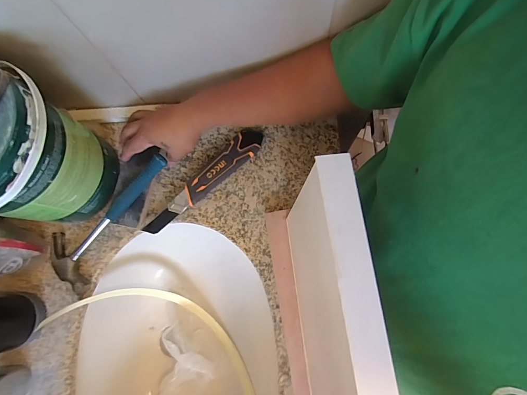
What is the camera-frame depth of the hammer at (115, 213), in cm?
49.6
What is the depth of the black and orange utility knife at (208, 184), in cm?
51.4
